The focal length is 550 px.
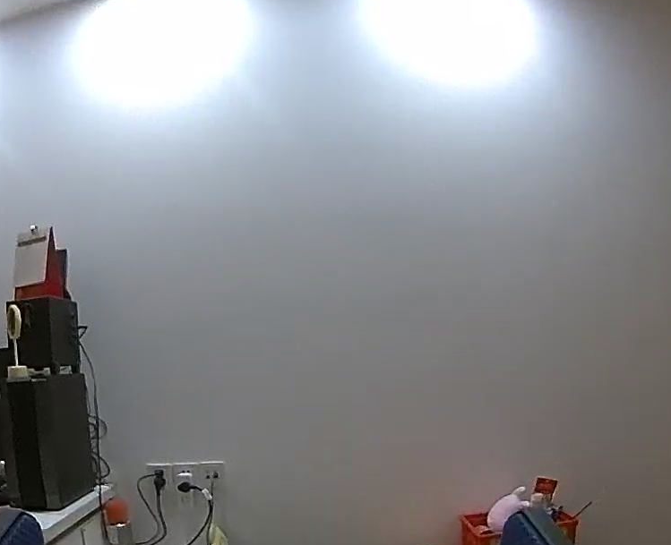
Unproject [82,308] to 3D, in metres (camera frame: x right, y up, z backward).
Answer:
(-0.809, -0.100, -1.643)

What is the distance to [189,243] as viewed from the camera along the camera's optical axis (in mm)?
1699

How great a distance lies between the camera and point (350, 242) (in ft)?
5.67

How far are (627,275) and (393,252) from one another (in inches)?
34.00

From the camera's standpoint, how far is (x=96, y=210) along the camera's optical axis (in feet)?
5.59

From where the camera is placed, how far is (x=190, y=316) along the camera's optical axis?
165.8cm

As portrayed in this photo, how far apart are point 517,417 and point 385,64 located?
1.26 m

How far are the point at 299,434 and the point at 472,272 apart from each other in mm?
746

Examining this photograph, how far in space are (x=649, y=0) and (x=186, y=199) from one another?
2.23 m

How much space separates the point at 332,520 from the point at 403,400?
0.43 m

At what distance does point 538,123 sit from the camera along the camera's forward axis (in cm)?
185.3

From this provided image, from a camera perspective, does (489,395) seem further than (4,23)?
No

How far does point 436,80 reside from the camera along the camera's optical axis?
1.85 m

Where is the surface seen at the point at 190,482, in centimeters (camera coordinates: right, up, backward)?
(-43.8, -63.8, -155.4)

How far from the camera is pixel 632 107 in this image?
1.90 metres

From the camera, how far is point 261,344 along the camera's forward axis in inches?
65.16

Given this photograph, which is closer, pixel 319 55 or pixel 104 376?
pixel 104 376

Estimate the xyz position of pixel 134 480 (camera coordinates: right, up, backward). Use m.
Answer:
(-0.623, -0.643, -1.554)

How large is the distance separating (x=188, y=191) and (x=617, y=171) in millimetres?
1529

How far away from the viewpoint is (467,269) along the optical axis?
173.8 centimetres
